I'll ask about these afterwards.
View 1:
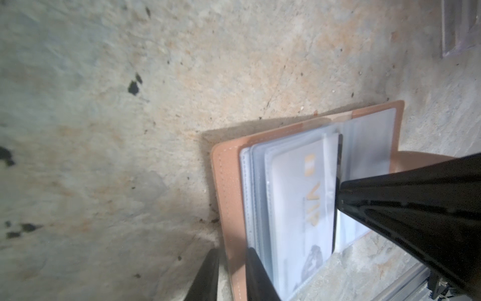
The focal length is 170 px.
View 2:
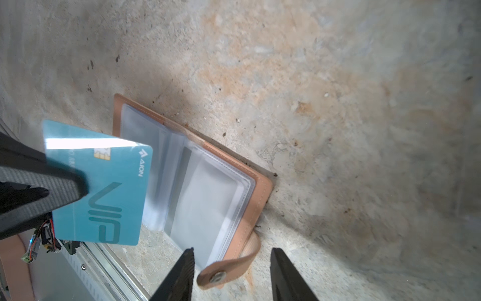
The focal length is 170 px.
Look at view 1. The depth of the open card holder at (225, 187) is 0.089 m.
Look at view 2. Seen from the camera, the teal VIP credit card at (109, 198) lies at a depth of 0.118 m.
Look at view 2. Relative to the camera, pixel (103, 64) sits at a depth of 0.175 m.
